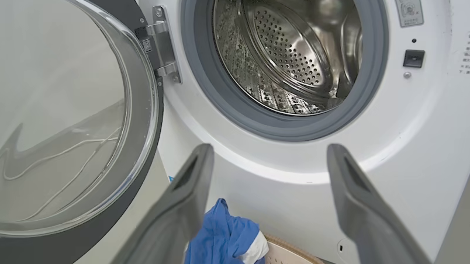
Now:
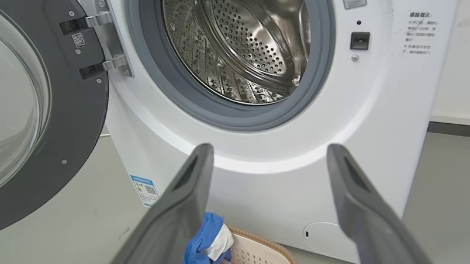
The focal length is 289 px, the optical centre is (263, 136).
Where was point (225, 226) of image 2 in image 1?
[261, 234]
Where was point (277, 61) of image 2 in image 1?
[315, 72]
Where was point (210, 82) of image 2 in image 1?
[249, 90]
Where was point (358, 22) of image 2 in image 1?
[413, 40]
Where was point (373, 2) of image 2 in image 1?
[430, 21]
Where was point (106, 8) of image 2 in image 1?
[162, 18]
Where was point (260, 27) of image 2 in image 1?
[300, 38]
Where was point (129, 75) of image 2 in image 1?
[178, 81]
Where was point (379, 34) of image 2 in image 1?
[434, 52]
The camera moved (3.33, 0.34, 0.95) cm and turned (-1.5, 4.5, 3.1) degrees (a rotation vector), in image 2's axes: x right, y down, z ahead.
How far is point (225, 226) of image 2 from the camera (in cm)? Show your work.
Same point in image 1: (261, 234)
Lens distortion: small
Corrected for the turn = (261, 234) rotated by (1.5, -4.5, -3.1) degrees = (243, 226)
Parallax in x = 243 - 225 = 18 px
Pixels from centre = 243 - 263 = -20 px
Depth = (focal length · move right - pixels from centre · move ahead) / parallax = (289 · 3.33 - (-20) · 0.95) / 18 = (962.37 - (-19)) / 18 = 981.37 / 18 = 54.5 cm
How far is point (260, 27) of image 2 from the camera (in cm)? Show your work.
Same point in image 1: (300, 38)
Lens distortion: small
Corrected for the turn = (300, 38) rotated by (1.5, -4.5, -3.1) degrees = (272, 29)
Parallax in x = 272 - 260 = 12 px
Pixels from centre = 272 - 263 = 9 px
Depth = (focal length · move right - pixels from centre · move ahead) / parallax = (289 · 3.33 - 9 · 0.95) / 12 = (962.37 - 8.55) / 12 = 953.82 / 12 = 79.5 cm
